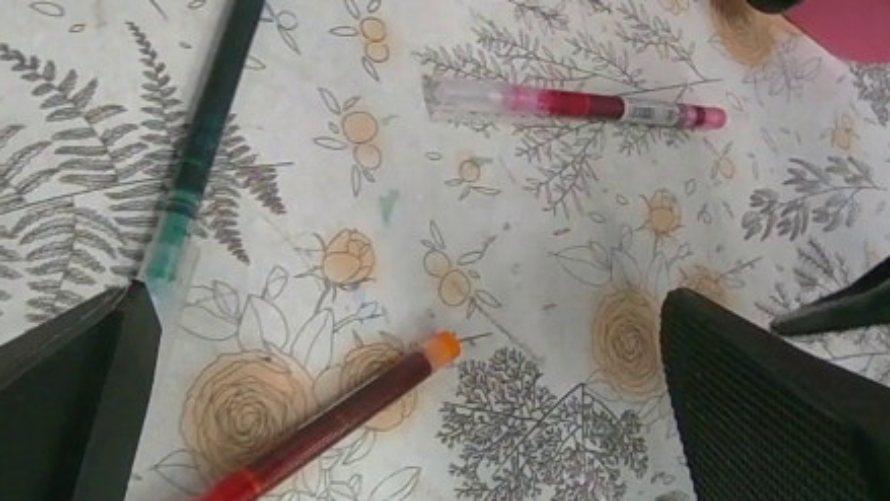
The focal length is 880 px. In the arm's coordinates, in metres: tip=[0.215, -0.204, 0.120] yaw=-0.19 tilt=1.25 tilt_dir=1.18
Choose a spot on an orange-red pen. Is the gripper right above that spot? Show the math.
Orange-red pen: pixel (292, 453)
Going straight down, the gripper lands at: (206, 365)
Offset right in the image ≈ 0.024 m
Offset up in the image ≈ -0.023 m
Image right, in the arm's axes = (cos(yaw), sin(yaw)) = (cos(-0.19), sin(-0.19)) = (0.982, -0.189)
Image up, in the arm's axes = (-sin(yaw), cos(yaw)) = (0.189, 0.982)
Move = offset right · image right + offset up · image up = 0.024 · (0.982, -0.189) + (-0.023) · (0.189, 0.982) = (0.019, -0.027) m
Target = tip + move = (0.215, -0.204) + (0.019, -0.027) = (0.234, -0.231) m
Length of the move = √(0.019² + (-0.027)²) = 0.033 m
Lined up (within 0.02 m)? 0.033 ≥ 0.02, so no
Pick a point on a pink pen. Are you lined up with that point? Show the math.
Pink pen: pixel (576, 106)
Going straight down, the gripper lands at: (206, 365)
Offset right in the image ≈ 0.129 m
Offset up in the image ≈ 0.101 m
Image right, in the arm's axes = (cos(yaw), sin(yaw)) = (cos(-0.19), sin(-0.19)) = (0.982, -0.189)
Image up, in the arm's axes = (-sin(yaw), cos(yaw)) = (0.189, 0.982)
Move = offset right · image right + offset up · image up = 0.129 · (0.982, -0.189) + 0.101 · (0.189, 0.982) = (0.146, 0.075) m
Target = tip + move = (0.215, -0.204) + (0.146, 0.075) = (0.361, -0.129) m
Length of the move = √(0.146² + 0.075²) = 0.164 m
Lined up (within 0.02 m)? 0.164 ≥ 0.02, so no
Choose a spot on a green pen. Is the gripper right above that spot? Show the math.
Green pen: pixel (211, 118)
Going straight down, the gripper lands at: (206, 365)
Offset right in the image ≈ -0.007 m
Offset up in the image ≈ 0.069 m
Image right, in the arm's axes = (cos(yaw), sin(yaw)) = (cos(-0.19), sin(-0.19)) = (0.982, -0.189)
Image up, in the arm's axes = (-sin(yaw), cos(yaw)) = (0.189, 0.982)
Move = offset right · image right + offset up · image up = -0.007 · (0.982, -0.189) + 0.069 · (0.189, 0.982) = (0.006, 0.069) m
Target = tip + move = (0.215, -0.204) + (0.006, 0.069) = (0.221, -0.135) m
Length of the move = √(0.006² + 0.069²) = 0.069 m
Lined up (within 0.02 m)? 0.069 ≥ 0.02, so no
